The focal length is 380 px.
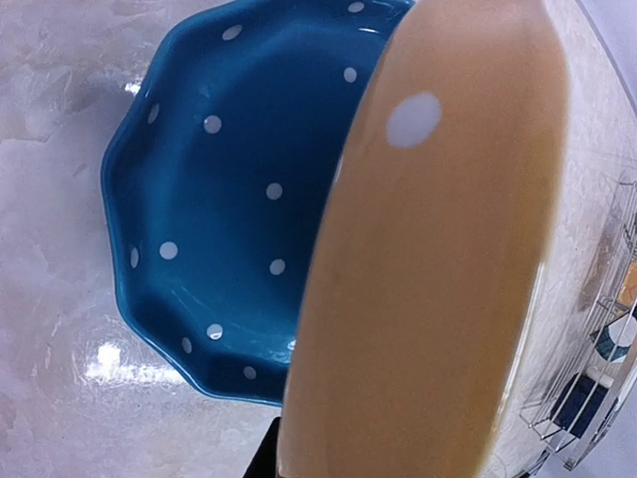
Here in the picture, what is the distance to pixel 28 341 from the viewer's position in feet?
0.409

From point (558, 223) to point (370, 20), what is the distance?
284mm

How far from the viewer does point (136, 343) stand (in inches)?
5.95

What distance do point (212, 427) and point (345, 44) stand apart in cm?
20.2

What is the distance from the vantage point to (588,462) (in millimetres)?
616

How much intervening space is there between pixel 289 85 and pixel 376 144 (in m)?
0.091

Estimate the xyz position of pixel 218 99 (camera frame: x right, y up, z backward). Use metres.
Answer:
(-0.037, 0.051, -0.128)

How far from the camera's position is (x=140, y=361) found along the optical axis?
15.4cm

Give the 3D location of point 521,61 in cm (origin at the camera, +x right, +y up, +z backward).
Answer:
(3.5, 3.1, -5.4)

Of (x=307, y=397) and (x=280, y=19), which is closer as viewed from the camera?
(x=307, y=397)

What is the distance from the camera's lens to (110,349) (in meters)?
0.145

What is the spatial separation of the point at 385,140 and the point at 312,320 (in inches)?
1.30

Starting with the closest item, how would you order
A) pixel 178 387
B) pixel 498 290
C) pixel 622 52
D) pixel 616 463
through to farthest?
pixel 498 290 < pixel 178 387 < pixel 622 52 < pixel 616 463

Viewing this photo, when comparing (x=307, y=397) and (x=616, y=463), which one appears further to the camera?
(x=616, y=463)

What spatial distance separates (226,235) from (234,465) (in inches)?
6.00

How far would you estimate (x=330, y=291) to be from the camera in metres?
0.062

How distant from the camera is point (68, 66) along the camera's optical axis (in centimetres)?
10.7

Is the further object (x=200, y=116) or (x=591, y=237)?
(x=591, y=237)

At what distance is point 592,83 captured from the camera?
29.2 cm

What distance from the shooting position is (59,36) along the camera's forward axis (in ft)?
0.332

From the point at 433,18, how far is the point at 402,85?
0.019m

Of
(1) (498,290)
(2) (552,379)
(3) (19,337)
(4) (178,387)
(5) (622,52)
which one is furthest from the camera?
(2) (552,379)

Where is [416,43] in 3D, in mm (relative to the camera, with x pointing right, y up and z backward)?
(19, 38, -65)
